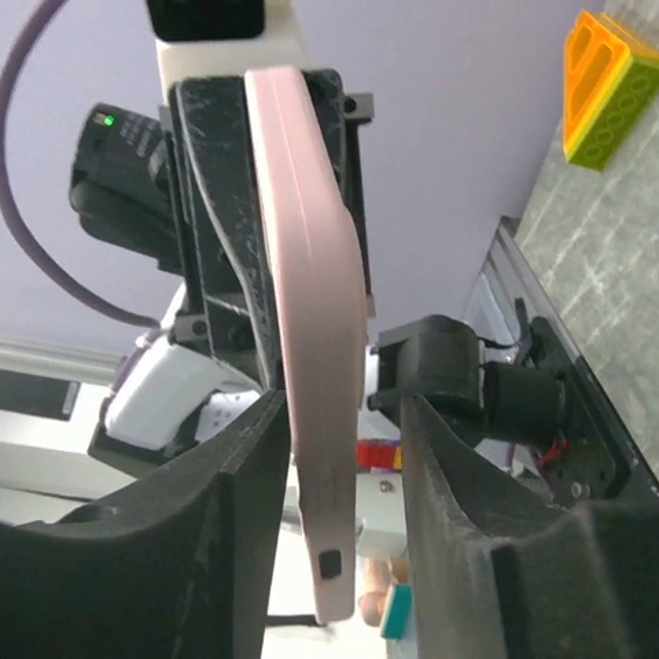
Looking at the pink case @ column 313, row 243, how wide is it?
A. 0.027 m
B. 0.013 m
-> B
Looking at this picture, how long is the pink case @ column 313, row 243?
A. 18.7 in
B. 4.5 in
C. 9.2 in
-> B
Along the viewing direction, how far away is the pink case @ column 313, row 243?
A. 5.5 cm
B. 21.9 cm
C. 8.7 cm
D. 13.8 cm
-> C
